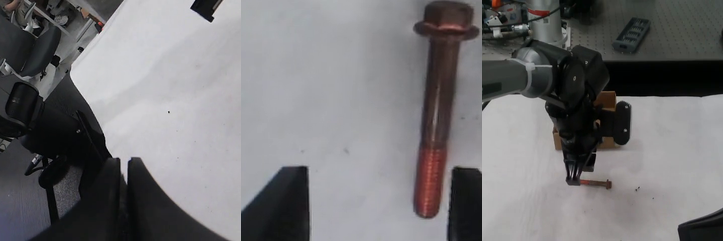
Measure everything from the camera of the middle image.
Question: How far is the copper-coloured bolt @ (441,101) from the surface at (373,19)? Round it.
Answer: 4 cm

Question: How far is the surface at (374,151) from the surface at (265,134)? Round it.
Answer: 4 cm

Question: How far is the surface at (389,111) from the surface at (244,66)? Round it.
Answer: 6 cm

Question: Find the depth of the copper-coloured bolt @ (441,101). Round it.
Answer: 17 cm

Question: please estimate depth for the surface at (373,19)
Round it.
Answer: 17 cm

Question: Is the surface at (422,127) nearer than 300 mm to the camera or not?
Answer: yes

